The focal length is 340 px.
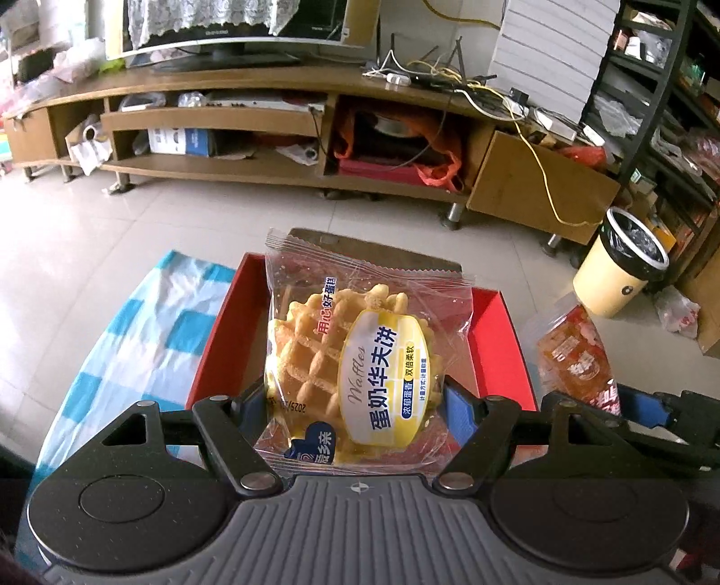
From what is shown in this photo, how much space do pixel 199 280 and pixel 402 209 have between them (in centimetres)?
76.6

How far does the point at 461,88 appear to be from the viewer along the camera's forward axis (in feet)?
2.407

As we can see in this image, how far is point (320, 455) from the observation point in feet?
0.382

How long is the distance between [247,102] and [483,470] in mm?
878

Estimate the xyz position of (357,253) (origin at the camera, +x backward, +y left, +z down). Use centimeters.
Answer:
(-49.3, 0.4, -7.5)

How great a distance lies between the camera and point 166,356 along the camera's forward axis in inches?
11.94

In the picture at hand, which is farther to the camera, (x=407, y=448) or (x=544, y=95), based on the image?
(x=544, y=95)

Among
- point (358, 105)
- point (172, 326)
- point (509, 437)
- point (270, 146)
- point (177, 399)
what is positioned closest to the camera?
point (509, 437)

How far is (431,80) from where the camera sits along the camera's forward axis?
72.2 centimetres

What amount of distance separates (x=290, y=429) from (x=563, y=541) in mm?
101

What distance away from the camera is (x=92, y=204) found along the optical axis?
2.793 ft

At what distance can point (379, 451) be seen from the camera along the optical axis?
12.0cm

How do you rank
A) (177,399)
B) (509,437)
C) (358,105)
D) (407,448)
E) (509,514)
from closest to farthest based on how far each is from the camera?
(509,514)
(509,437)
(407,448)
(177,399)
(358,105)

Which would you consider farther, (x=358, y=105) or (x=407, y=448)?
(x=358, y=105)

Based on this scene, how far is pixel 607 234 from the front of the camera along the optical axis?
760 millimetres

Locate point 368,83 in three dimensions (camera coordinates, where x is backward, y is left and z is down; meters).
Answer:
(-0.697, -0.021, -0.540)

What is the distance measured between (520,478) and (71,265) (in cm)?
105.6

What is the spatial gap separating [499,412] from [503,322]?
26.8cm

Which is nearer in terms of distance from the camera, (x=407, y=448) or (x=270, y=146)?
(x=407, y=448)

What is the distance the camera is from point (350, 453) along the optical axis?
119 millimetres

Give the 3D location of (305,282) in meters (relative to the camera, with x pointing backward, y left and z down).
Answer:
(-0.140, 0.023, -0.009)

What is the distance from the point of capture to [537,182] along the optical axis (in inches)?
29.76

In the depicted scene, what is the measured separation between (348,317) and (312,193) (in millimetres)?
946
